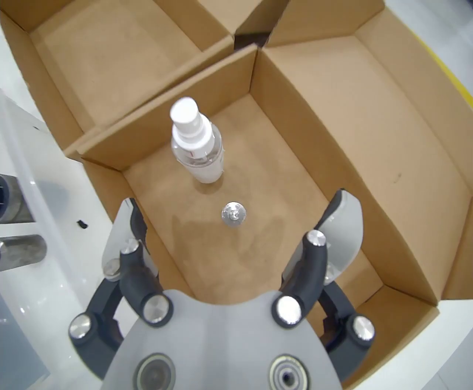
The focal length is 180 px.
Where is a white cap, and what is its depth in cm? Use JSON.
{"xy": [186, 117], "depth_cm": 9.0}
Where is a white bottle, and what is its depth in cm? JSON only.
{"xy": [196, 142], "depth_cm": 11.2}
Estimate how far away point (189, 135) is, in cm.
10.3
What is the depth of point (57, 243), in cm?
12.7
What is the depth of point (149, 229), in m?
0.20
